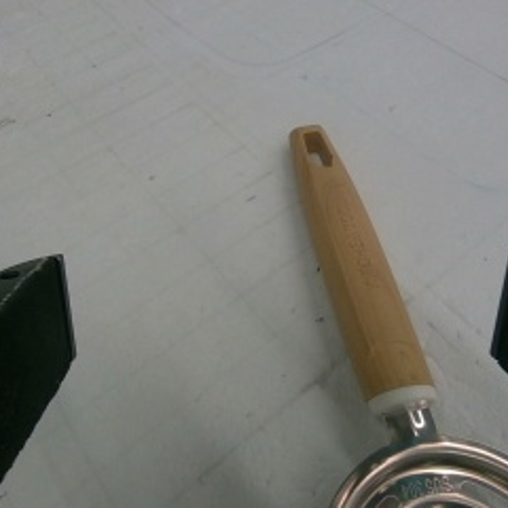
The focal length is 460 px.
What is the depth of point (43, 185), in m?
0.192
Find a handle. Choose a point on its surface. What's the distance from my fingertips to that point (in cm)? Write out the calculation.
Where the fingertips would meet: pixel (268, 280), depth ~ 11.2 cm
Handle: pixel (371, 312), depth ~ 14.1 cm
Ahead = object depth - fingertip depth = 14.1 - 11.2 = 2.9 cm
Right of the fingertips ~ 3.4 cm
Down from the fingertips ~ 1.2 cm
Distance = sqrt(ahead**2 + right**2 + down**2) = sqrt(2.9**2 + 3.4**2 + 1.2**2) = 4.6 cm
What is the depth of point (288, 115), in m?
0.211
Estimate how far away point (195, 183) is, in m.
0.190
